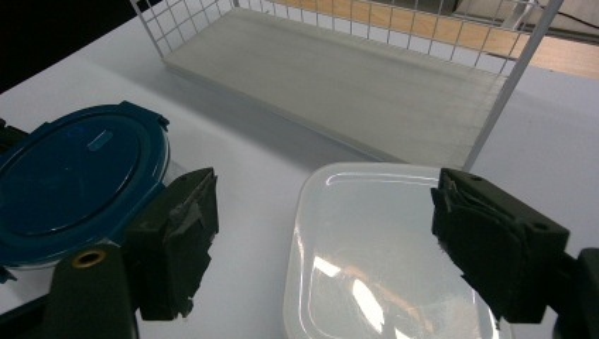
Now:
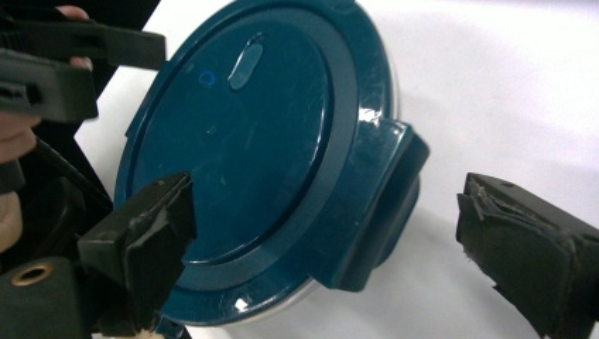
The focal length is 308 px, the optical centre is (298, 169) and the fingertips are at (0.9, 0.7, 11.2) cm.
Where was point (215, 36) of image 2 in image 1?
[85, 119]
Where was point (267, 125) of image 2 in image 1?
[103, 174]
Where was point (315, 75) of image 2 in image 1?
[133, 154]
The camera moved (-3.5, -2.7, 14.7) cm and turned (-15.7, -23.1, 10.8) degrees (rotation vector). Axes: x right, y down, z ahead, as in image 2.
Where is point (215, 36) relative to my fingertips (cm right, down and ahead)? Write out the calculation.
In image 1: (85, 119)
Lens distortion: small, but there's too little parallax to triangulate reliably
Depth ≈ 15.0 cm
Right of the camera = (x - centre x) * depth / focal length = (215 - 298) * 15.0 / 308 = -4.0 cm
Down from the camera = (y - centre y) * depth / focal length = (36 - 169) * 15.0 / 308 = -6.5 cm
From the fingertips = (right, down, depth) - fingertips = (-4.0, -6.5, 15.0) - (0.9, 0.7, 11.2) = (-4.9, -7.2, 3.8) cm
Between the fingers? no
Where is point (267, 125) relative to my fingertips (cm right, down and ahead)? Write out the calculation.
In image 1: (103, 174)
Lens distortion: small, but there's too little parallax to triangulate reliably
Depth ≈ 11.0 cm
Right of the camera = (x - centre x) * depth / focal length = (267 - 298) * 11.0 / 308 = -1.1 cm
Down from the camera = (y - centre y) * depth / focal length = (125 - 169) * 11.0 / 308 = -1.6 cm
From the fingertips = (right, down, depth) - fingertips = (-1.1, -1.6, 11.0) - (0.9, 0.7, 11.2) = (-2.0, -2.3, -0.2) cm
Between the fingers? no
